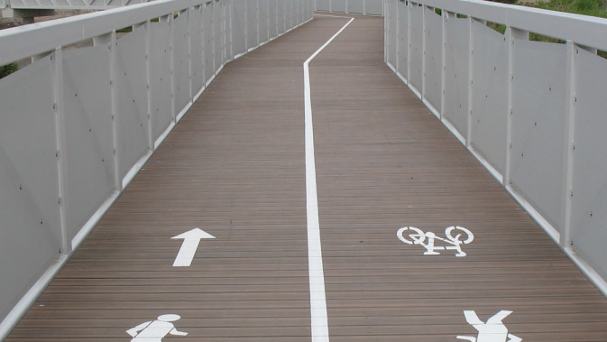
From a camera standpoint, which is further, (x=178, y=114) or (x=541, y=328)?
(x=178, y=114)

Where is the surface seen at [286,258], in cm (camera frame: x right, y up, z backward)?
(-12, -62, -666)

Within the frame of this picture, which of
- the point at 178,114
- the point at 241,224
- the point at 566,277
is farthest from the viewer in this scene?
the point at 178,114

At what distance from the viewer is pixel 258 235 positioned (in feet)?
23.7

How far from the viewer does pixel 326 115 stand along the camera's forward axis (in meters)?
13.2

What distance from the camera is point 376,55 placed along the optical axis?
73.3ft

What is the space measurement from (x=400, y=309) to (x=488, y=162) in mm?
4215

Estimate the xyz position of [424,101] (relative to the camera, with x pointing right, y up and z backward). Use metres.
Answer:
(1.82, 1.05, -14.07)

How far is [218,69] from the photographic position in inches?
733

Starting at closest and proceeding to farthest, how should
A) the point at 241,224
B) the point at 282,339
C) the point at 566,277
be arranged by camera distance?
the point at 282,339 < the point at 566,277 < the point at 241,224

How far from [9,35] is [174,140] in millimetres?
5982

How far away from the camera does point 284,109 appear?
13759mm

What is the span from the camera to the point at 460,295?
5881 millimetres

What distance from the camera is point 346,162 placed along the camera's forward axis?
32.6 ft

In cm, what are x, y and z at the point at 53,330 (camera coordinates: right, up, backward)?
(-142, -91, -536)

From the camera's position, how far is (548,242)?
700 centimetres

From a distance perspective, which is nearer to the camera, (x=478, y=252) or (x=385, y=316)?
(x=385, y=316)

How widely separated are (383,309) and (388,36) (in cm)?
1565

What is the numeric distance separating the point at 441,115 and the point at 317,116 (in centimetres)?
179

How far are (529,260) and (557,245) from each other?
0.44 m

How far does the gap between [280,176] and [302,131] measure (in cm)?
264

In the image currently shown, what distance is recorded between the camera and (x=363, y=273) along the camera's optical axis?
20.8 ft
